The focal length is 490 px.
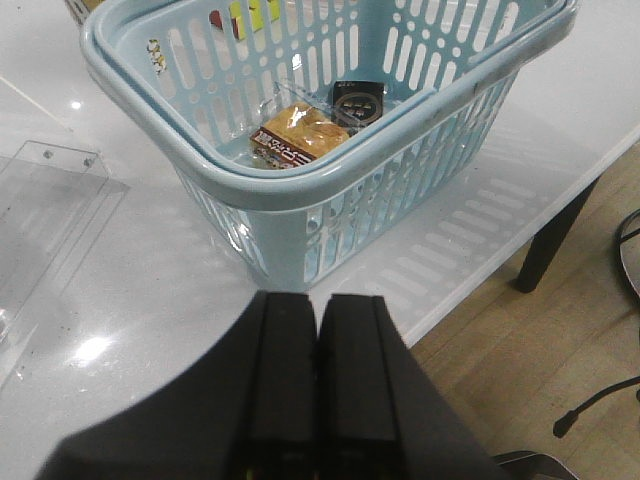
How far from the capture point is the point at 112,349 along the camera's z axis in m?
0.39

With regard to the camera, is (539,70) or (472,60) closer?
(472,60)

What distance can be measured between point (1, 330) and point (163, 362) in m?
0.14

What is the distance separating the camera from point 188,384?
3.01 inches

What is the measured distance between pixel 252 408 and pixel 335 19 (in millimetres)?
468

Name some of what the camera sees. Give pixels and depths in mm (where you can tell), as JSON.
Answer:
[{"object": "dark table leg", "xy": [555, 235]}, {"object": "wooden floor", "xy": [561, 351], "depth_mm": 1150}]

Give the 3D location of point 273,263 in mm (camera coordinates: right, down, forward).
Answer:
(-35, 33, 359)

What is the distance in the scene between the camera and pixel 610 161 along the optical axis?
0.50 metres

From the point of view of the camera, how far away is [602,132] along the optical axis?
523 millimetres

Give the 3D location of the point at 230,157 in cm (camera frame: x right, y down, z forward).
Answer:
(-9.1, -6.1, 49.3)

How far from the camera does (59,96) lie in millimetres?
568

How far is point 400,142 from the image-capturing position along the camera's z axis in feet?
0.91

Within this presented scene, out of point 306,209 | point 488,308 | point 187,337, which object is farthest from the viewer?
point 488,308

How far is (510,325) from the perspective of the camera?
3.891 ft

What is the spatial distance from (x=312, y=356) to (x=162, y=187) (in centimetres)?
43.0

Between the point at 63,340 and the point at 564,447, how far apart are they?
40.63 inches

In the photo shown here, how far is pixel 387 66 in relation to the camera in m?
0.54

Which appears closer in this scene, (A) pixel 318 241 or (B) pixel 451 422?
(B) pixel 451 422
